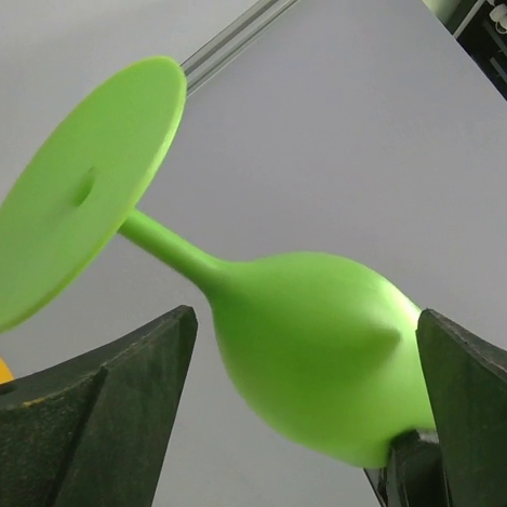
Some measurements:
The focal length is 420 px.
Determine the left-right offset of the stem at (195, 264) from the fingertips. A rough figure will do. left by 3cm
